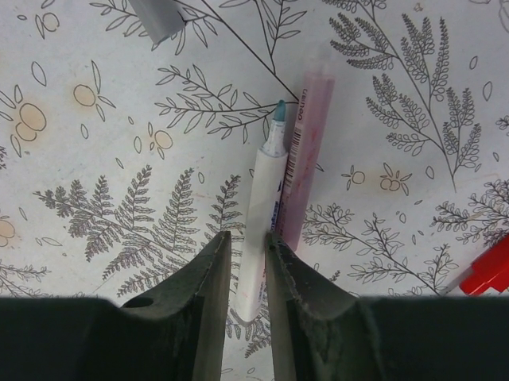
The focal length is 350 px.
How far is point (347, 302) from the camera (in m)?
0.073
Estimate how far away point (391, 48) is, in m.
0.124
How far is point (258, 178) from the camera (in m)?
0.140
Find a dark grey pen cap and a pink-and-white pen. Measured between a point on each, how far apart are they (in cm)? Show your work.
Dark grey pen cap: at (157, 21), depth: about 11.9 cm
Pink-and-white pen: at (319, 71), depth: about 12.7 cm
Offset in the image plane: about 5.9 cm
Depth offset = 12.7 - 11.9 = 0.8 cm
Straight-line distance = sqrt(offset in the image plane^2 + depth offset^2) = sqrt(5.9^2 + 0.8^2) = 6.0 cm
